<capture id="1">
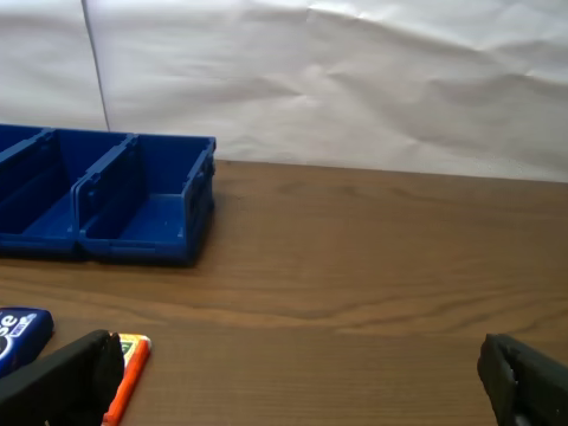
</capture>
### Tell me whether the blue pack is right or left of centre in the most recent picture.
Left.

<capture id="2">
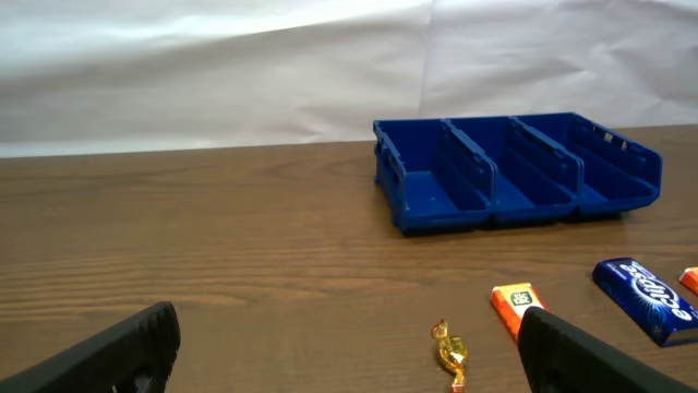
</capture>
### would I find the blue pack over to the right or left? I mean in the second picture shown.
Right.

